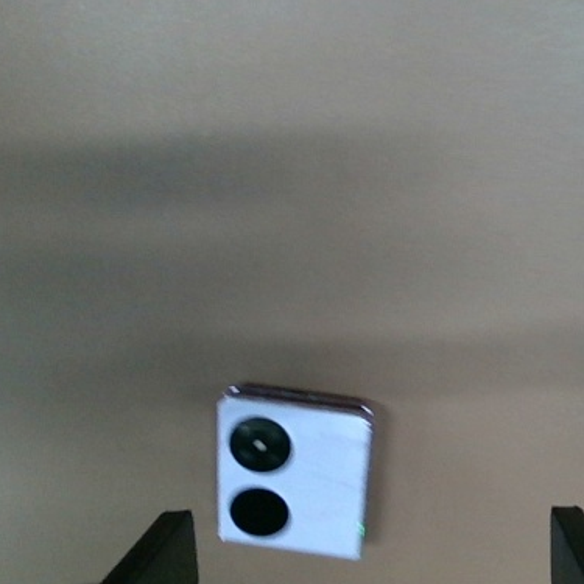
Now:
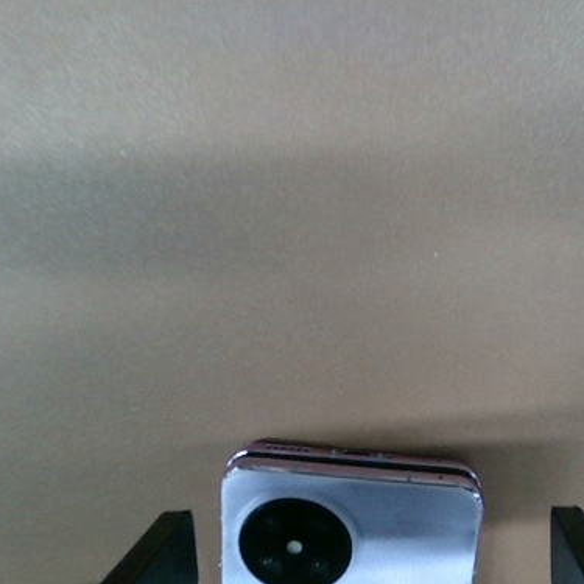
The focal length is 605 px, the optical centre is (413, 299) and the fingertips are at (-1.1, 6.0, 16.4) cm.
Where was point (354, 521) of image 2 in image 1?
[294, 431]
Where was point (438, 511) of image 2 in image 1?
[345, 427]
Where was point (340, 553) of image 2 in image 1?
[285, 450]
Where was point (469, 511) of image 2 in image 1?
[364, 428]
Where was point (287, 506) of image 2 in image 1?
[256, 420]
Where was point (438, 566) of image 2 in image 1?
[345, 460]
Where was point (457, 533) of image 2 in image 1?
[356, 441]
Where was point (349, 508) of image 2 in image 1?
[292, 424]
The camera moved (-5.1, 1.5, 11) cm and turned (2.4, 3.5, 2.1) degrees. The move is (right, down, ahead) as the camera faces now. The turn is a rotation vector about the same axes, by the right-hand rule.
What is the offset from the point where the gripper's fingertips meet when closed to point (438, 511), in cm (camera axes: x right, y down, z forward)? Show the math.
Match in image 1: (345, 427)
Lens distortion: small
With the camera's turn undone = (345, 427) rotated by (-2.4, -3.5, -2.1) degrees = (312, 458)
Shift in x = 312 - 438 = -126 px
Pixels from centre = 312 - 413 = -101 px
Depth = (focal length * move right - pixels from centre * move ahead) / shift = (605 * (-5.1) - (-101) * 11) / (-126) = (-3085.5 - (-1111)) / (-126) = -1974.5 / (-126) = 15.7 cm
Right of the camera = (x - centre x) * depth / focal length = (438 - 413) * 15.7 / 605 = 0.6 cm
Down from the camera = (y - centre y) * depth / focal length = (511 - 299) * 15.7 / 605 = 5.5 cm
Offset = (right, down, depth) - fingertips = (0.6, 5.5, 15.7) - (-1.1, 6.0, 16.4) = (1.7, -0.5, -0.7) cm
If I closed now, would that point be between the fingertips? yes
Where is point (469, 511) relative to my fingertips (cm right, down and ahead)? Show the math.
Match in image 1: (364, 428)
Lens distortion: small
With the camera's turn undone = (364, 428) rotated by (-2.4, -3.5, -2.1) degrees = (331, 458)
Shift in x = 331 - 469 = -138 px
Pixels from centre = 331 - 413 = -82 px
Depth = (focal length * move right - pixels from centre * move ahead) / shift = (605 * (-5.1) - (-82) * 11) / (-138) = (-3085.5 - (-902)) / (-138) = -2183.5 / (-138) = 15.8 cm
Right of the camera = (x - centre x) * depth / focal length = (469 - 413) * 15.8 / 605 = 1.5 cm
Down from the camera = (y - centre y) * depth / focal length = (511 - 299) * 15.8 / 605 = 5.5 cm
Offset = (right, down, depth) - fingertips = (1.5, 5.5, 15.8) - (-1.1, 6.0, 16.4) = (2.6, -0.5, -0.6) cm
If I closed now, would that point be between the fingertips? maybe
